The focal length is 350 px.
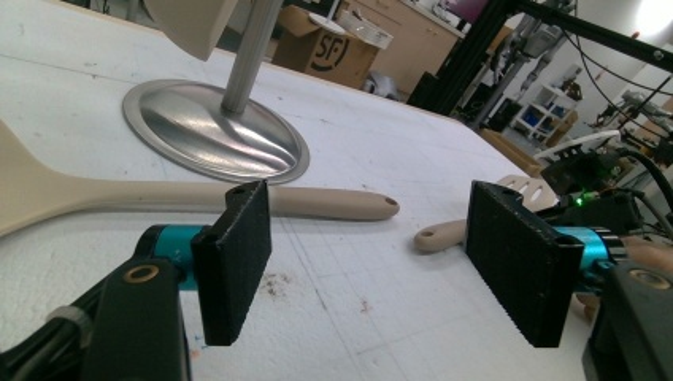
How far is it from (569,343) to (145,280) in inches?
12.41

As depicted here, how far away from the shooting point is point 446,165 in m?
0.476

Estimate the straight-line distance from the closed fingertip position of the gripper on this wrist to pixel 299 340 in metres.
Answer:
0.086

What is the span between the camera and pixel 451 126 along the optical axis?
69.0cm

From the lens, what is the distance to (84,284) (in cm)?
13.9

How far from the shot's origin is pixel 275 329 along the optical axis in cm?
16.2

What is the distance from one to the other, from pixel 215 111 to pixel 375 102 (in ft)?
1.108

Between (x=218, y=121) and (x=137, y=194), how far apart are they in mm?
114

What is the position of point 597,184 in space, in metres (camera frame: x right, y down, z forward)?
(0.218, -0.004, 0.285)

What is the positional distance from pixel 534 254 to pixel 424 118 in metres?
0.595

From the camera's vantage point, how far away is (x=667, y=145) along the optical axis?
9.962 feet

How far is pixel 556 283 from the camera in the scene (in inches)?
2.67

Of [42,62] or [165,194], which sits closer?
[165,194]

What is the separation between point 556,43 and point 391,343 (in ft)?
12.431

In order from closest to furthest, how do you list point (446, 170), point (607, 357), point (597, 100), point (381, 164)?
point (607, 357) < point (381, 164) < point (446, 170) < point (597, 100)

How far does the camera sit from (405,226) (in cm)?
29.5

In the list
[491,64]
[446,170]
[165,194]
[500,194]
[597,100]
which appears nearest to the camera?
[500,194]

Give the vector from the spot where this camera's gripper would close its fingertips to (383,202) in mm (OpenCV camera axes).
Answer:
(28, 3, 162)

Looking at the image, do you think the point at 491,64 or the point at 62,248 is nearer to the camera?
the point at 62,248

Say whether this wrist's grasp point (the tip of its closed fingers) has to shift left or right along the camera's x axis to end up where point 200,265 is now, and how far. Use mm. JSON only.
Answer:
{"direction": "left", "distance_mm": 37}

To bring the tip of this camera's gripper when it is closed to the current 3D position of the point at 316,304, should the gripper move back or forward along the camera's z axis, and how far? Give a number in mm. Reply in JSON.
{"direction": "forward", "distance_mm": 72}

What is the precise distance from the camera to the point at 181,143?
23.6 centimetres

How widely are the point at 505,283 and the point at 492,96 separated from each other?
3831mm

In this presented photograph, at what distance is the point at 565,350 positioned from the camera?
0.847 ft

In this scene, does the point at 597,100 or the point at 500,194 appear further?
the point at 597,100

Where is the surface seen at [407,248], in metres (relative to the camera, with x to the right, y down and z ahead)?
(0.055, 0.046, 0.268)

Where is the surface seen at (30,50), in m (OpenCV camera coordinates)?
(-0.223, -0.102, 0.249)
